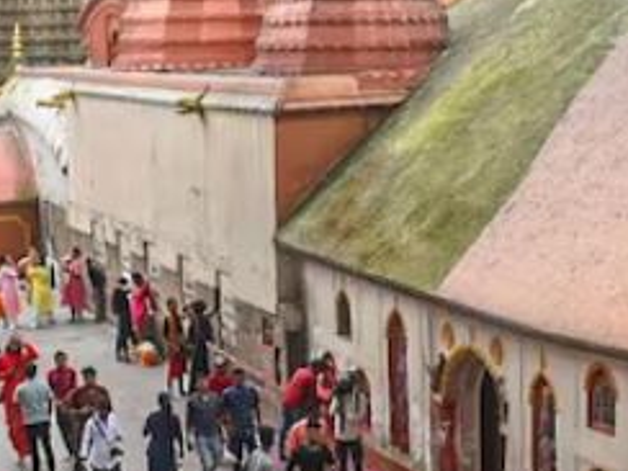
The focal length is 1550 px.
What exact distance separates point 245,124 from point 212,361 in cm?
356

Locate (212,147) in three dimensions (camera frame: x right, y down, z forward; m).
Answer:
(-1.55, -1.35, 23.85)

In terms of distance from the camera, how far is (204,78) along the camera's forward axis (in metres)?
24.2

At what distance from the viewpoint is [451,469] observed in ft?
55.9

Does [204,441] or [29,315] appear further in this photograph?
[29,315]

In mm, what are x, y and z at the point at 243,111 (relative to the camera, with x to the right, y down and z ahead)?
(-1016, -1791, 22413)

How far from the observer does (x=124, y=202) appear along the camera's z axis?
28.0 meters

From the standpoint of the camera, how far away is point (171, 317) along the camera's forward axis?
22909 mm

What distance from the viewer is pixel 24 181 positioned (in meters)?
34.5

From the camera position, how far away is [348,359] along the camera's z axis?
771 inches

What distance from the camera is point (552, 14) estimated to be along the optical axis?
824 inches

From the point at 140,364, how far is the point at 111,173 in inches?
198

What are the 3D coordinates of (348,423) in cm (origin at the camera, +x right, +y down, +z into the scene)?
(43, 227, 1885)

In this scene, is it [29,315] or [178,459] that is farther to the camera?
[29,315]

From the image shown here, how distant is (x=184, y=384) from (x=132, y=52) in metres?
7.97

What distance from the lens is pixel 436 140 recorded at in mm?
19817

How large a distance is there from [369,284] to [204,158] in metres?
6.29

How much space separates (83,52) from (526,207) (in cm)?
2414

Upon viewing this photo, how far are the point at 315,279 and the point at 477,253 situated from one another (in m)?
4.63

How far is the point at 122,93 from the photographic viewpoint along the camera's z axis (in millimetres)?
27511
